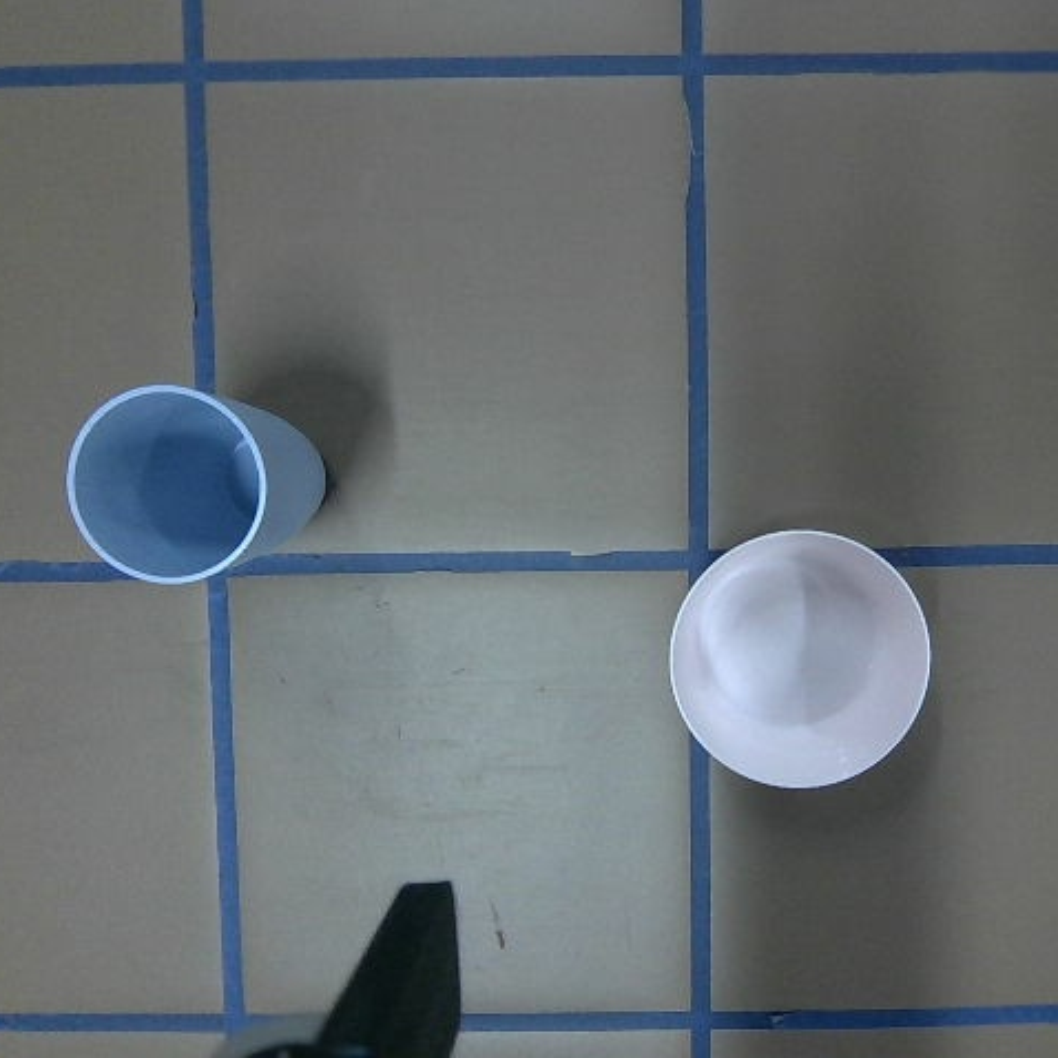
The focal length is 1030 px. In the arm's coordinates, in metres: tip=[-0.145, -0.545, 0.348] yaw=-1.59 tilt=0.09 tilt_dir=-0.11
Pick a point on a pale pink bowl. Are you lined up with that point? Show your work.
Pale pink bowl: pixel (802, 656)
Going straight down, the gripper lands at: (709, 627)
Error right in the image ≈ 0.045 m
Error up in the image ≈ -0.016 m
Image right, in the arm's axes = (cos(yaw), sin(yaw)) = (cos(-1.59), sin(-1.59)) = (-0.019, -1.000)
Image up, in the arm's axes = (-sin(yaw), cos(yaw)) = (1.000, -0.019)
Move = error right × image right + error up × image up = 0.045 × (-0.019, -1.000) + (-0.016) × (1.000, -0.019) = (-0.017, -0.045) m
New position = tip + move = (-0.145, -0.545) + (-0.017, -0.045) = (-0.162, -0.590) m
Distance to move = √((-0.017)² + (-0.045)²) = 0.048 m
Lined up (within 0.02 m)? 0.048 ≥ 0.02, so no
